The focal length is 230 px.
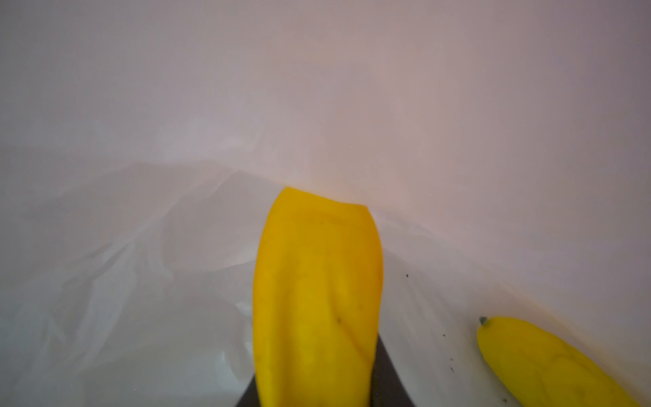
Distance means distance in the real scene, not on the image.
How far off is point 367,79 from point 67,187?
1.336 feet

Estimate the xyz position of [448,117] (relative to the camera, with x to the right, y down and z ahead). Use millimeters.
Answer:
(161, -101, 306)

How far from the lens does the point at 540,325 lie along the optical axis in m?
0.19

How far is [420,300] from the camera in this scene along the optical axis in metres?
0.20

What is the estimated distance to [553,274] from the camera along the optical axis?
8.23 inches

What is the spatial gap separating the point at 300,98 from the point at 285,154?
0.259 feet

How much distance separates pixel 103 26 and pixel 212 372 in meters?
0.37

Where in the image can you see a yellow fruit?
(317, 299)

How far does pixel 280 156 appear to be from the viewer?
30.6cm

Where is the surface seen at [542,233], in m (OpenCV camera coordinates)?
(0.217, 0.033, 0.230)

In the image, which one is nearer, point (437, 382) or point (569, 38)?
point (437, 382)

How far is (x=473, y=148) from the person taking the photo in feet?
0.95

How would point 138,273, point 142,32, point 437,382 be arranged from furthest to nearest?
point 142,32, point 138,273, point 437,382

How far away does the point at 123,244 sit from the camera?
0.24 m

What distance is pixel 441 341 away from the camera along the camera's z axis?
0.607ft

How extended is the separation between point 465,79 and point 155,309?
43.2 centimetres

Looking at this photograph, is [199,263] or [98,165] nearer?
[199,263]

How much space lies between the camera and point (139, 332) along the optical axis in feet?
0.65
